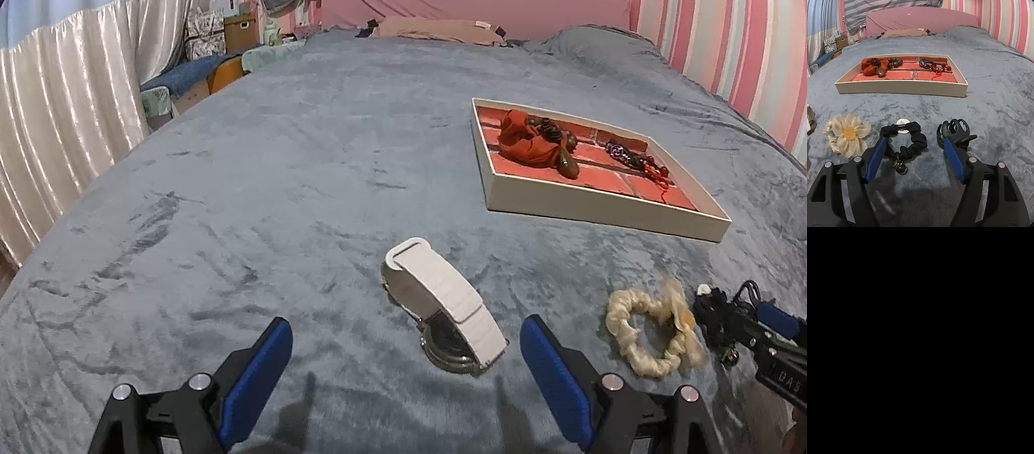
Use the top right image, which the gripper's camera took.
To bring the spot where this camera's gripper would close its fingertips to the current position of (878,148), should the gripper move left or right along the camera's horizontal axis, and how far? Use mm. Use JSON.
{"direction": "left", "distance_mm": 32}

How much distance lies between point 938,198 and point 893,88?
214 millimetres

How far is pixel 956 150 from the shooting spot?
3.55 inches

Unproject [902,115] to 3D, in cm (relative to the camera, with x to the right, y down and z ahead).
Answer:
(-3.1, 0.3, 18.7)

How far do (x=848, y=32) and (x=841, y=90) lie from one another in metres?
2.213

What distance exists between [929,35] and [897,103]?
5.126ft

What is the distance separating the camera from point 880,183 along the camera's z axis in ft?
0.356

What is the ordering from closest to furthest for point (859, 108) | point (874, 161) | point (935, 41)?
point (874, 161)
point (859, 108)
point (935, 41)

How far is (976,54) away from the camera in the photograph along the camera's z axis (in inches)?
21.23

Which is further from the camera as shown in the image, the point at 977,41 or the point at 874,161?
the point at 977,41

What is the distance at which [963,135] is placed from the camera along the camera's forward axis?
0.423 ft

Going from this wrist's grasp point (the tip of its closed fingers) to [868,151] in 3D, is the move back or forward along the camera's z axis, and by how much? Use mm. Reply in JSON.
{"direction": "back", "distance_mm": 46}

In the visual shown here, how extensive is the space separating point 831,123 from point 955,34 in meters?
1.537

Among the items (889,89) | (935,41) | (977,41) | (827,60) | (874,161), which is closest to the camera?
(874,161)

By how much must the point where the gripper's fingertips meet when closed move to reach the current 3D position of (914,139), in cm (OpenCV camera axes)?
(-0.1, 0.0, 1.1)

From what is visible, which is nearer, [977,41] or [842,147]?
[842,147]

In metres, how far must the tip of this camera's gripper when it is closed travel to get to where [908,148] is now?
0.013

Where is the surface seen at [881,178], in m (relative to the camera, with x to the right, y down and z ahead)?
(-0.048, 0.083, 0.113)

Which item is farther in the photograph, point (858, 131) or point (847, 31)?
point (847, 31)

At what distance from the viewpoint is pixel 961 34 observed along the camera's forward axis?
971 millimetres

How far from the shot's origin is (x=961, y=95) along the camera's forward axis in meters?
0.228

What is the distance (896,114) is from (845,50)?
2.034 meters

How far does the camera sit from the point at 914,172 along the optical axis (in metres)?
0.124

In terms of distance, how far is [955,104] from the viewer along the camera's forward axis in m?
0.214

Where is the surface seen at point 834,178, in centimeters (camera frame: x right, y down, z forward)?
(-6.3, 4.9, 5.0)

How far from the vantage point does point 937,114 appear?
0.194 m

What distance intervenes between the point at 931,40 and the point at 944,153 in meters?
1.023
